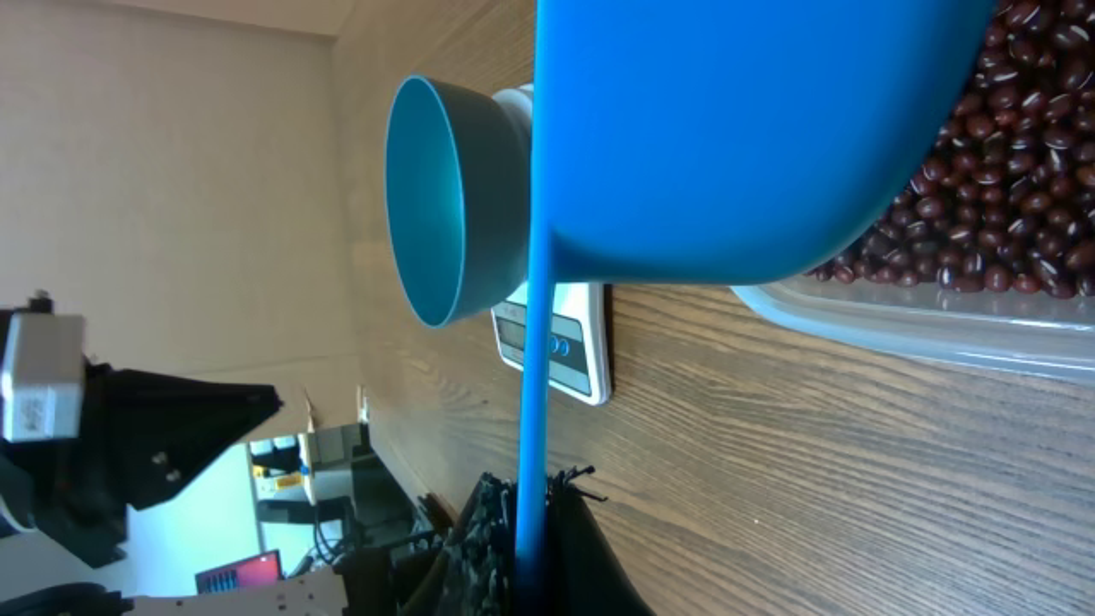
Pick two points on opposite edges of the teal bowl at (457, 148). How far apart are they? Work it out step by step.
Real size: about 13.7 cm
Opposite edges: (457, 88), (457, 319)
Size in the image = 319 - 88 = 231 px
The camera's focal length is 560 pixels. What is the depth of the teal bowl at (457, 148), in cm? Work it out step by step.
Depth = focal length * real size / size in the image = 560 * 13.7 / 231 = 33.2 cm
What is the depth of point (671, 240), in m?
0.07
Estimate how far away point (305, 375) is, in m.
1.03
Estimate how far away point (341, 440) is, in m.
3.63
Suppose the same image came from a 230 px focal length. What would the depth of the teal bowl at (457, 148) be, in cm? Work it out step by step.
Depth = focal length * real size / size in the image = 230 * 13.7 / 231 = 13.6 cm
